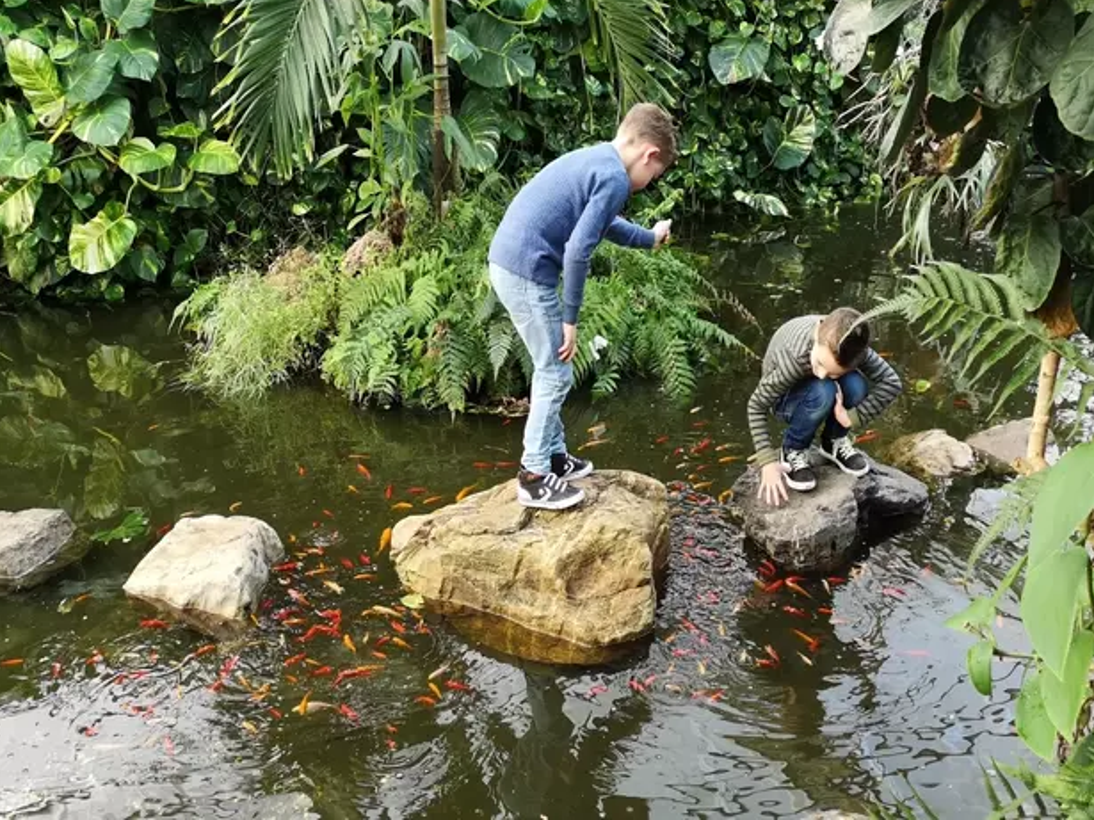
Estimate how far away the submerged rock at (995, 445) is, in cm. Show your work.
Opposite edges: (965, 440), (1028, 440)
True span ~ 28.6 cm
Span in the image = 1028 - 965 = 63 px
Focal length ~ 1030 px
Distance = focal length * true span / span in the image = 1030 * 28.6 / 63 = 467.6 cm
